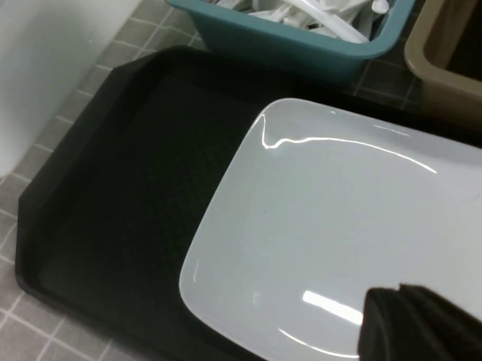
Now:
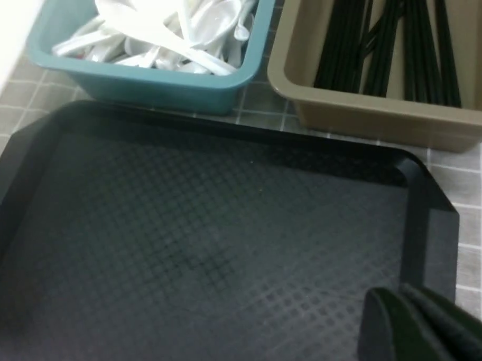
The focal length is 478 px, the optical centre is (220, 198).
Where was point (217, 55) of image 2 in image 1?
[349, 24]
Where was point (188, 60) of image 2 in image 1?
[317, 25]
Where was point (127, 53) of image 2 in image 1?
[254, 8]
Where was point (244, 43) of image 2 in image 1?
[379, 17]
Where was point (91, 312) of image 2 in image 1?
[166, 254]
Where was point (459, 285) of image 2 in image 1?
out of view
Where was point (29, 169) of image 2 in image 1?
[134, 105]
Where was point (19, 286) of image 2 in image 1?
[103, 214]
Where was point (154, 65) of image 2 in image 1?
[281, 22]
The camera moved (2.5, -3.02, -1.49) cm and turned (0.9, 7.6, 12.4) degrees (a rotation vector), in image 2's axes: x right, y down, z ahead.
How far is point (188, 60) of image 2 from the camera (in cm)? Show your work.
Match in image 1: (317, 25)
Lens distortion: small
Corrected for the turn = (317, 25) rotated by (-0.9, -7.6, -12.4) degrees = (215, 26)
Disparity in y = 26 − 60 = -34 px
Pixels from centre = 26 − 198 = -172 px
Depth = (focal length × move down − pixels from centre × move ahead) / disparity = (478 × (-3.02) − (-172) × (-1.49)) / (-34) = (-1443.56 − 256.28) / (-34) = -1699.84 / (-34) = 50.0 cm
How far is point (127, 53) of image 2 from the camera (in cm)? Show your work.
Match in image 1: (254, 8)
Lens distortion: small
Corrected for the turn = (254, 8) rotated by (-0.9, -7.6, -12.4) degrees = (150, 20)
Disparity in y = 20 − 53 = -33 px
Pixels from centre = 20 − 198 = -178 px
Depth = (focal length × move down − pixels from centre × move ahead) / disparity = (478 × (-3.02) − (-178) × (-1.49)) / (-33) = (-1443.56 − 265.22) / (-33) = -1708.78 / (-33) = 51.8 cm
